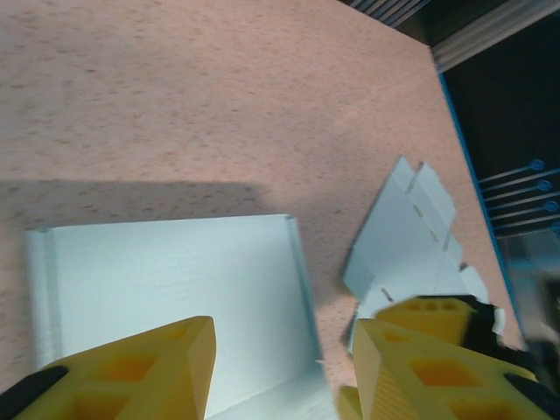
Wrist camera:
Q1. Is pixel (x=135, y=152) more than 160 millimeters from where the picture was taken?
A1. Yes.

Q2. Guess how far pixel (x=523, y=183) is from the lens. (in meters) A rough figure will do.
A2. 0.59 meters.

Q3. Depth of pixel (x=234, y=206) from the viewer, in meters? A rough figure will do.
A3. 0.26 meters.

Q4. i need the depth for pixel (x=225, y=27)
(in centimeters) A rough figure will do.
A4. 31 centimeters.

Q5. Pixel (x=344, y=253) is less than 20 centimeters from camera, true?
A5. No.

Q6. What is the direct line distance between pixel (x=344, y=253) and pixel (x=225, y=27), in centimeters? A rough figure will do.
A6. 24 centimeters.

